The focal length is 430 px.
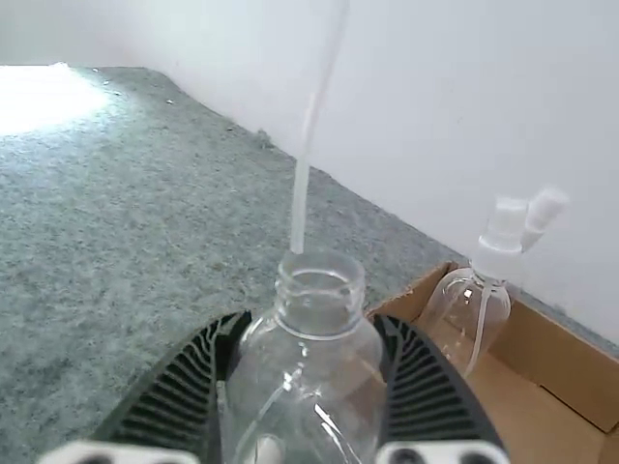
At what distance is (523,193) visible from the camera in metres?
0.446

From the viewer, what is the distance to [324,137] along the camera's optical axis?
0.561 meters

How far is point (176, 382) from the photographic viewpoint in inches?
3.63

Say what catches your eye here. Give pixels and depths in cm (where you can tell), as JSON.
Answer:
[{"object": "open brown cardboard box", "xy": [557, 363], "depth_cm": 32.7}, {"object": "uncapped clear plastic bottle", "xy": [315, 337]}, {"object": "thin translucent dip tube", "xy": [309, 145], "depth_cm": 57.5}]

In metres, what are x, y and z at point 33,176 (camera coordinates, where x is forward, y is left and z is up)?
(0.381, 0.248, 0.049)

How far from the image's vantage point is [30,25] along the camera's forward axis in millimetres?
875

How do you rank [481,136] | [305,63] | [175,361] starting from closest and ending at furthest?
[175,361], [481,136], [305,63]

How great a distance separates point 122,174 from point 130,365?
23.4 cm

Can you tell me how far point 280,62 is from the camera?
1.857 feet

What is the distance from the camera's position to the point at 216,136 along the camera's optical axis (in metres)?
0.575

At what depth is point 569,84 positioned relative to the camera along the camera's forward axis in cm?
39.7

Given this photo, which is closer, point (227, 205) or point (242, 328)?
point (242, 328)

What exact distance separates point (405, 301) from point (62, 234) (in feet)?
0.861

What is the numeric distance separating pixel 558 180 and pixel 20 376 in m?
0.454

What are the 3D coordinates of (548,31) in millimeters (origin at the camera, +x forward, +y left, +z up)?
(393, -208, 181)

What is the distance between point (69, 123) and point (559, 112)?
0.507 m

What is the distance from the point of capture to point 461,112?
0.457 m

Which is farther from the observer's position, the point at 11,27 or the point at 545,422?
the point at 11,27
